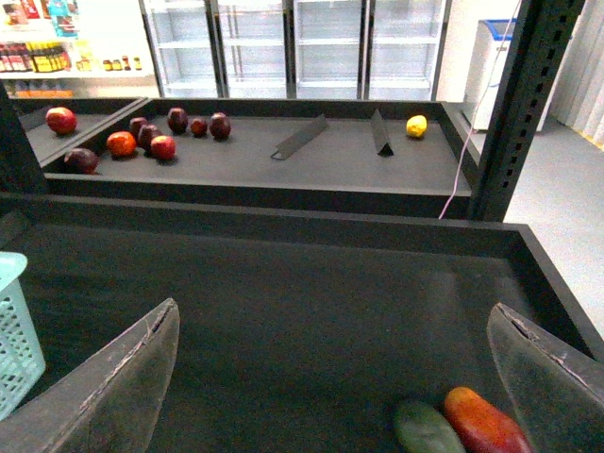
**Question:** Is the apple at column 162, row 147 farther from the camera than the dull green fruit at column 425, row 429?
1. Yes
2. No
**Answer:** 1

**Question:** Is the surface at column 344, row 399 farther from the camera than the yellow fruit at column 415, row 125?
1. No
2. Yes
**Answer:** 1

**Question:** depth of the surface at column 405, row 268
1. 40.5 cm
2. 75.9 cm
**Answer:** 2

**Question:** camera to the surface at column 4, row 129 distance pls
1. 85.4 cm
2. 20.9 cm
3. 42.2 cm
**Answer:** 1

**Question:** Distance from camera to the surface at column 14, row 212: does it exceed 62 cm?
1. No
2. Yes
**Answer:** 2

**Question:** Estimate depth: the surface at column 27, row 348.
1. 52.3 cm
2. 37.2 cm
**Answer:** 1

